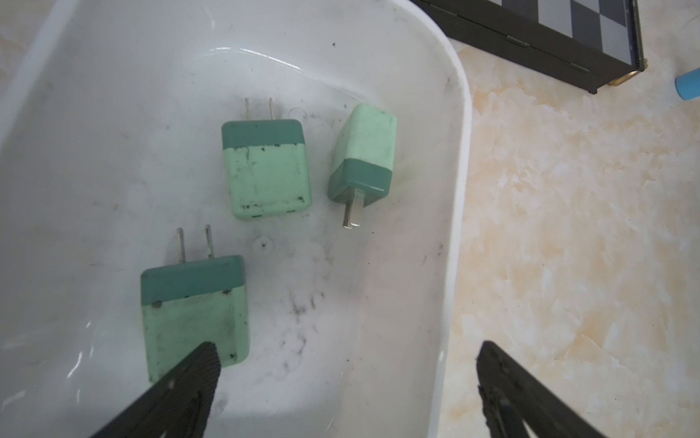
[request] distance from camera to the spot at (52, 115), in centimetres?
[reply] Close to 8.7 centimetres.
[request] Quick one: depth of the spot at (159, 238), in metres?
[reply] Estimated at 0.138 metres.
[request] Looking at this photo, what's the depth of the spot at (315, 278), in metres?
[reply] The depth is 0.159 metres.
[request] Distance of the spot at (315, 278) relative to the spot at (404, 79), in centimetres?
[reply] approx 12.2 centimetres
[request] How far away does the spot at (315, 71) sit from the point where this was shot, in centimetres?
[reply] Close to 16.9 centimetres.
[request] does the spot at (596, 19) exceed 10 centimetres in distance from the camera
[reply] Yes
